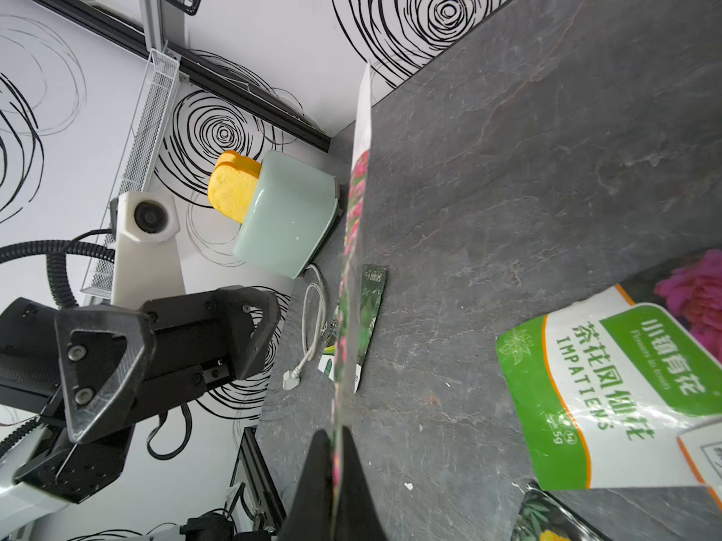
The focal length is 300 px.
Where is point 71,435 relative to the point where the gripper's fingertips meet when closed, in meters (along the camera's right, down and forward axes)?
(-0.137, 0.027, 0.044)

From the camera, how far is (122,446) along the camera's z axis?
0.235 meters

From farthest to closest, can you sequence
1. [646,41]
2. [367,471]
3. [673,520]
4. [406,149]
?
[406,149], [367,471], [646,41], [673,520]

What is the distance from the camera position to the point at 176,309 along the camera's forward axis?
201mm

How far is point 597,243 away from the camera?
236 mm

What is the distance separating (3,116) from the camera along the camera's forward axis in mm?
493

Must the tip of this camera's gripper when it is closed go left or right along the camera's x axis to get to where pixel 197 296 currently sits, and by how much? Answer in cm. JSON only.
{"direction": "left", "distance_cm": 11.3}

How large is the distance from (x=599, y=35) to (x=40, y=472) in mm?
564

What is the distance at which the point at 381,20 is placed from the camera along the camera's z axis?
0.482 m

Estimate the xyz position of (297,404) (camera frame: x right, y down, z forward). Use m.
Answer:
(-0.119, 0.229, 0.548)

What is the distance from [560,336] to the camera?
0.233 m

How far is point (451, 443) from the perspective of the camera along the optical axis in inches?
11.18

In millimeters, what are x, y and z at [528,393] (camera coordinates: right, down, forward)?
(123, 86, 240)

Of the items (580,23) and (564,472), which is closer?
(564,472)

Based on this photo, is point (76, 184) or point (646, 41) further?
point (76, 184)

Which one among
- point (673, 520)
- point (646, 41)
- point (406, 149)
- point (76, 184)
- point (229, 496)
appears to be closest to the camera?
point (673, 520)

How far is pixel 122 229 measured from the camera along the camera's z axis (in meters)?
0.187

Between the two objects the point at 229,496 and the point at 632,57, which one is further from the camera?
the point at 229,496

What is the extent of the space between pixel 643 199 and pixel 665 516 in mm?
174

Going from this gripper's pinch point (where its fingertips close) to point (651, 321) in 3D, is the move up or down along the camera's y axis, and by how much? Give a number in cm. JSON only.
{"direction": "up", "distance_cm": 2.2}

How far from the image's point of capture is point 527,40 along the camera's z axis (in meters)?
0.334

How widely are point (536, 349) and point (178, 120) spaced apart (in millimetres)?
775

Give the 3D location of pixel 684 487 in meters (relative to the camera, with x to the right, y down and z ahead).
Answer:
(0.167, 0.105, 0.175)

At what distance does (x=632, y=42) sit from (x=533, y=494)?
32.1 centimetres

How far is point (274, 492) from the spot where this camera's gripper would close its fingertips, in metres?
0.573

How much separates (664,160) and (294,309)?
599mm
